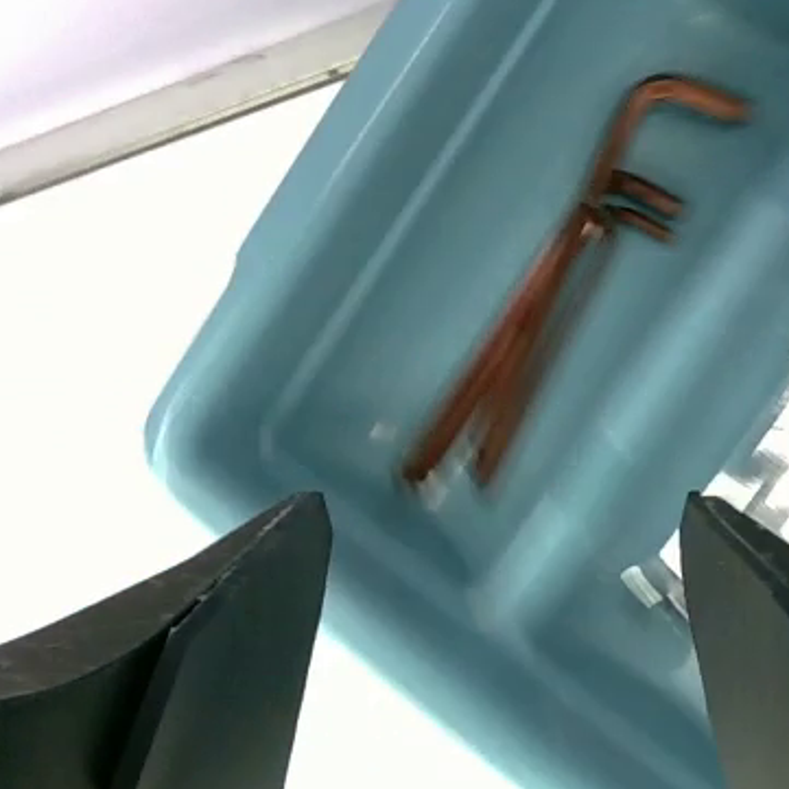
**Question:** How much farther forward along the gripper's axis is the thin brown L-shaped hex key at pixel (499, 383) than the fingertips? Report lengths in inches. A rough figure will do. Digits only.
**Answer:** 6

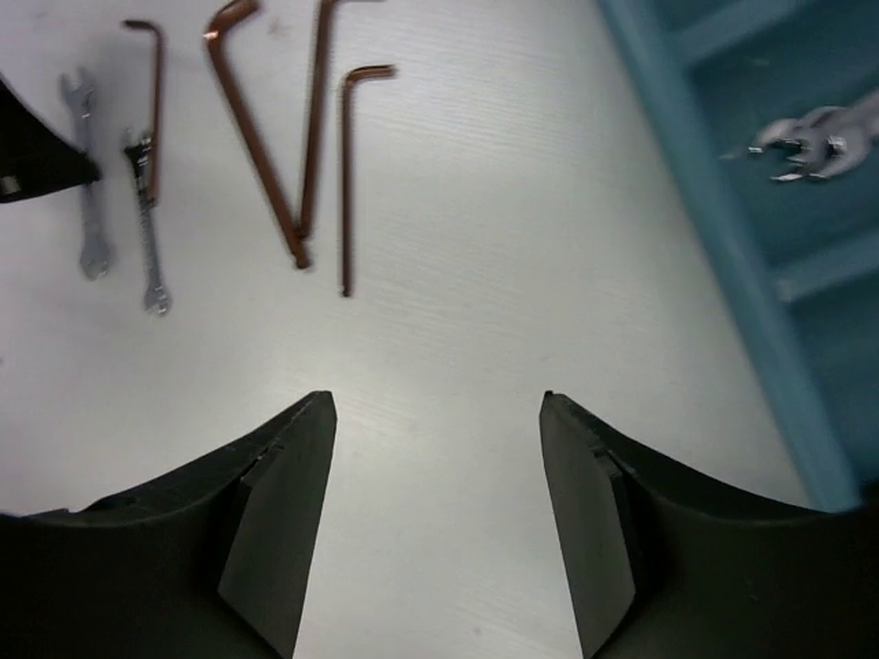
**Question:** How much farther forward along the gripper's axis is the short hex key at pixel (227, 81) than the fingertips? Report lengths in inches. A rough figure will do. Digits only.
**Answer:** 11

